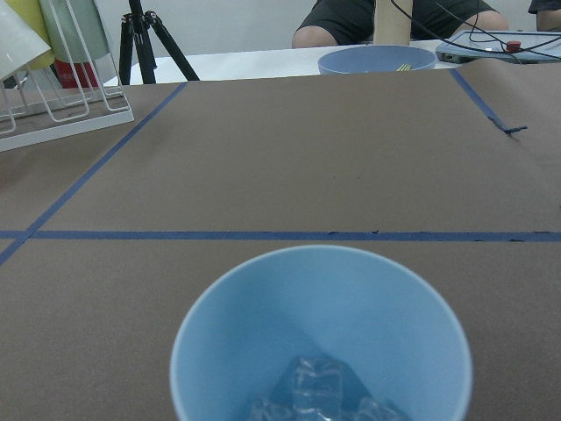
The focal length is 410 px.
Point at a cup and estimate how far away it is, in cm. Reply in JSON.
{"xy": [320, 333], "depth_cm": 15.6}
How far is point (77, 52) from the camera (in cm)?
49.5
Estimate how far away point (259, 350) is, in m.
0.15
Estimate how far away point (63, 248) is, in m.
0.30
